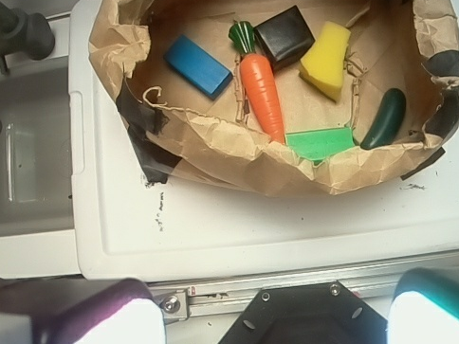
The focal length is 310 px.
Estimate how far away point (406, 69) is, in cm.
29.2
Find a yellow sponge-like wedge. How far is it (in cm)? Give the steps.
Pixel: (321, 68)
Endpoints: (319, 89), (329, 22)
Apparent size = √((329 − 319)² + (89 − 22)²) = 68 px
True size ≈ 6.3 cm
Distance = focal length × true size ÷ apparent size = 310 × 6.3 ÷ 68 = 28.7 cm
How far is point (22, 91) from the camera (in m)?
0.339
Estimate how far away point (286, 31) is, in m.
0.290
